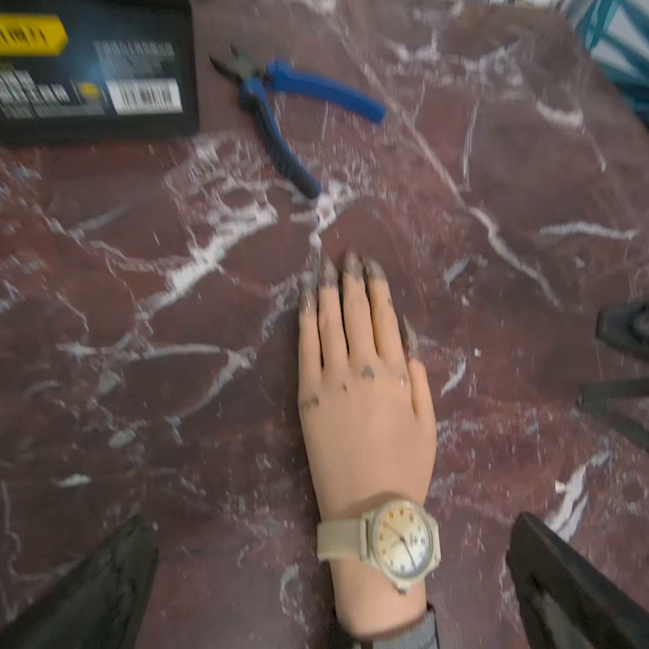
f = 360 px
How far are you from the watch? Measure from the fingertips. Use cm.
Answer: 9.1
